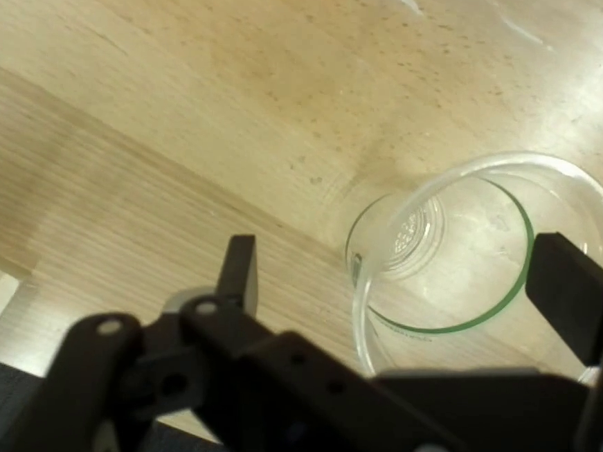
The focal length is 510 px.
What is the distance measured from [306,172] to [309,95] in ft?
0.12

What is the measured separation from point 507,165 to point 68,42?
0.22 metres

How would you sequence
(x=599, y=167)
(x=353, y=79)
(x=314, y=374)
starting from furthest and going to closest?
(x=599, y=167)
(x=353, y=79)
(x=314, y=374)

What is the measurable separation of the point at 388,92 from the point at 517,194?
0.304ft

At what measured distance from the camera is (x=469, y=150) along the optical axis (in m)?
0.26

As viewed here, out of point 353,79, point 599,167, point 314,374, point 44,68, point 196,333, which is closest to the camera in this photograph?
point 314,374

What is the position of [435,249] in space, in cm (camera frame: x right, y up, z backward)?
(7.2, -1.3, -27.3)

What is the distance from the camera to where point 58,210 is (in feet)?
0.76

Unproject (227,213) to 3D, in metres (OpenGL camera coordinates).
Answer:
(-0.036, 0.006, -0.247)

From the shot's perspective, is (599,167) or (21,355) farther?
(599,167)

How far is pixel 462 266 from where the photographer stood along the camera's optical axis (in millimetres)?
278

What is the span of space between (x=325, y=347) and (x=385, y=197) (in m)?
0.09

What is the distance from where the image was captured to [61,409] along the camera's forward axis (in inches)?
3.31

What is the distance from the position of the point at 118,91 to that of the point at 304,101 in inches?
3.27

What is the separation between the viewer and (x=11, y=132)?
22.2cm

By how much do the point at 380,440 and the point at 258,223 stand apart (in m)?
0.19

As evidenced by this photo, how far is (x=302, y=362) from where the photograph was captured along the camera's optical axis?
8.8 cm

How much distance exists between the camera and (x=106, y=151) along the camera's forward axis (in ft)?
0.76

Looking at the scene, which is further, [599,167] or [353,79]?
[599,167]

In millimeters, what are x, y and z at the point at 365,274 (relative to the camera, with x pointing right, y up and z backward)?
(34, -26, -269)

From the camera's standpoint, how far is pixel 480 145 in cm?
26.3

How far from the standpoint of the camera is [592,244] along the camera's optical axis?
29.1cm

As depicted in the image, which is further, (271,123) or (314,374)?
(271,123)
